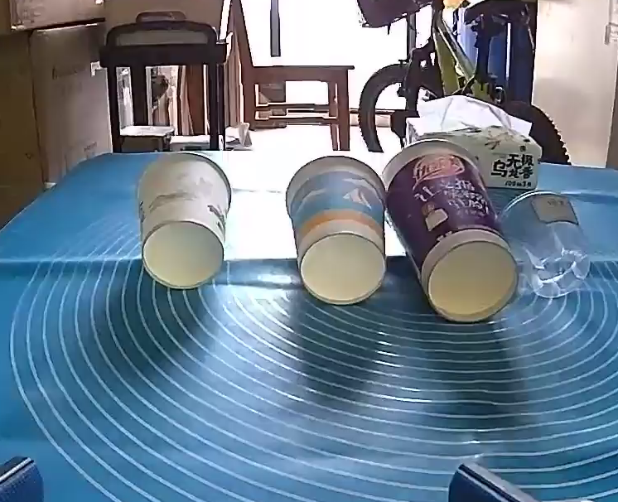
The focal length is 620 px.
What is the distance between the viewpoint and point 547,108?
6.108ft

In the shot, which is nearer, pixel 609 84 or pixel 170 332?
pixel 170 332

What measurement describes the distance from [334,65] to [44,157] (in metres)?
1.259

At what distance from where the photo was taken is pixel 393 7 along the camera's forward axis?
158.8 cm

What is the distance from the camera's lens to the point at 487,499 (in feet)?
0.371

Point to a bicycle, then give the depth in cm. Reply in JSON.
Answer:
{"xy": [432, 50], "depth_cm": 158.5}

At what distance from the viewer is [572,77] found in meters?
1.657

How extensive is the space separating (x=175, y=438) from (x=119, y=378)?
0.056 metres

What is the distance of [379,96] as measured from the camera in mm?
1856

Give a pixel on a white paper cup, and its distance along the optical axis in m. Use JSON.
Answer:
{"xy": [184, 229], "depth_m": 0.360}

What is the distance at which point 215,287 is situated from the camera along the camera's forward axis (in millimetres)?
381

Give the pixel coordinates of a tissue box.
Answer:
(486, 155)

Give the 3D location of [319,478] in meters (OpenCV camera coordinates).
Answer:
(0.005, 0.088, 0.228)

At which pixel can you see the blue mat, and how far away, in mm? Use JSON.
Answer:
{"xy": [250, 407], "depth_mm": 269}

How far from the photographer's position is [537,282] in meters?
0.376

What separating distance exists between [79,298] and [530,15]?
6.486 ft

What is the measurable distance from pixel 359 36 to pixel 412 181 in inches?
110.80

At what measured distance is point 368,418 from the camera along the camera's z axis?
10.45 inches

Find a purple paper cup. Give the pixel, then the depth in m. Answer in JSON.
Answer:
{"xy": [453, 234], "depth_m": 0.335}

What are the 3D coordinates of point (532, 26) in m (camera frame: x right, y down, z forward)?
(0.767, -0.774, 1.921)

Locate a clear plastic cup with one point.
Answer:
(548, 246)

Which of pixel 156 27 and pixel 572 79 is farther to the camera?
pixel 572 79
